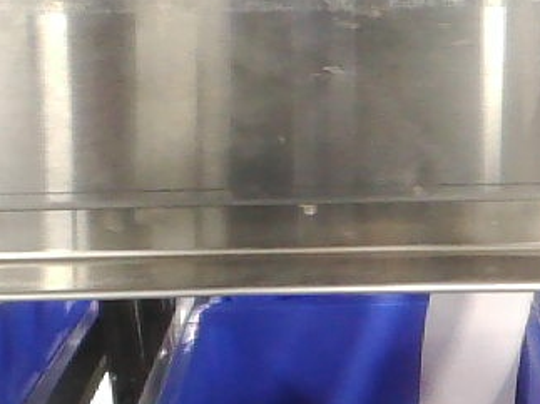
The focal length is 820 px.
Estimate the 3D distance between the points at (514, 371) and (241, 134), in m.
0.635
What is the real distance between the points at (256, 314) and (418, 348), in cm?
17.4
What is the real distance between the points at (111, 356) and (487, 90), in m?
1.118
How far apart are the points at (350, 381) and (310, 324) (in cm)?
7.7
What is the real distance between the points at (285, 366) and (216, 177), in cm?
66.6
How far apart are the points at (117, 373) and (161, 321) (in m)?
0.101
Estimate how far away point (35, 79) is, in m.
0.240
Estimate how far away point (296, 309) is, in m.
0.865
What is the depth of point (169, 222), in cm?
28.4
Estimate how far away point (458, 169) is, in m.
0.249
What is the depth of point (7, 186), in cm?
24.9
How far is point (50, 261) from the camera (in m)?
0.286
